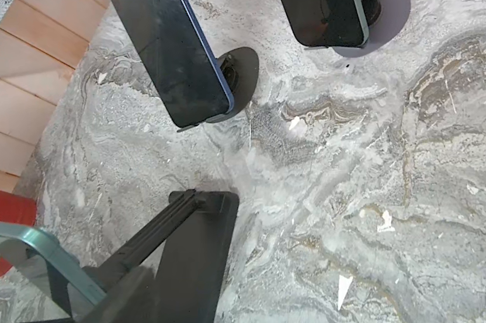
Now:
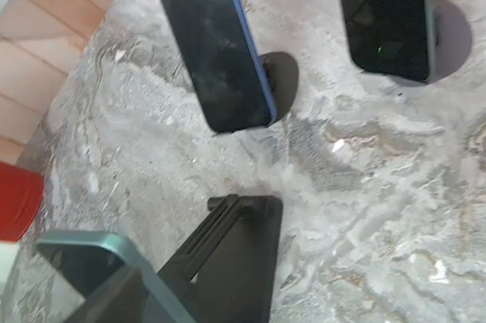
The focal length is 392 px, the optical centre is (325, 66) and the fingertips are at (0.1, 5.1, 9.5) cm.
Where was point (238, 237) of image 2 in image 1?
[197, 225]
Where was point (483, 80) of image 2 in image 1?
[420, 39]
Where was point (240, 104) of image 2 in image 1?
[194, 93]
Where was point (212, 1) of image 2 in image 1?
[160, 0]
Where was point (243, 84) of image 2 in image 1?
[196, 75]
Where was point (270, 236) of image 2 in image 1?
[227, 221]
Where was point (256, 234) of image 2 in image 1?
[214, 221]
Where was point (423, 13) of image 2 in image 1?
out of view
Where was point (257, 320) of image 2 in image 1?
[203, 306]
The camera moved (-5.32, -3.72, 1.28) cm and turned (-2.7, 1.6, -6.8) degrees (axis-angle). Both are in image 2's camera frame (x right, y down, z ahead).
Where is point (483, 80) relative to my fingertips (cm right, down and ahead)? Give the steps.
In image 1: (420, 39)
Lens distortion: small
Without the rotation = (420, 39) rotated by (2.7, -1.6, 6.8) degrees = (412, 31)
Shift in x = 412 - 483 = -71 px
Pixels from centre = 412 - 325 = 87 px
Depth = (focal length × move right - pixels from centre × move ahead) / shift = (392 × (-5.32) - 87 × 1.28) / (-71) = (-2085.44 - 111.36) / (-71) = -2196.8 / (-71) = 30.9 cm
Right of the camera = (x - centre x) × depth / focal length = (483 - 325) × 30.9 / 392 = 12.5 cm
Down from the camera = (y - centre y) × depth / focal length = (80 - 66) × 30.9 / 392 = 1.1 cm
Offset = (right, down, depth) - fingertips = (12.5, 1.1, 30.9) - (0.1, 5.1, 9.5) = (12.4, -4.0, 21.4) cm
Is that point where the fingertips would close? no
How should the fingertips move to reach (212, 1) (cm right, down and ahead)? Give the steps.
In image 1: (160, 0)
Lens distortion: small
Without the rotation = (160, 0) rotated by (2.7, -1.6, 6.8) degrees = (156, -40)
Shift in x = 156 - 212 = -56 px
Pixels from centre = 156 - 325 = -169 px
Depth = (focal length × move right - pixels from centre × move ahead) / shift = (392 × (-5.32) - (-169) × 1.28) / (-56) = (-2085.44 - (-216.32)) / (-56) = -1869.12 / (-56) = 33.4 cm
Right of the camera ≈ -9.5 cm
Down from the camera ≈ -5.1 cm
Offset = (right, down, depth) - fingertips = (-9.5, -5.1, 33.4) - (0.1, 5.1, 9.5) = (-9.6, -10.2, 23.9) cm
Is that point where the fingertips would close? no
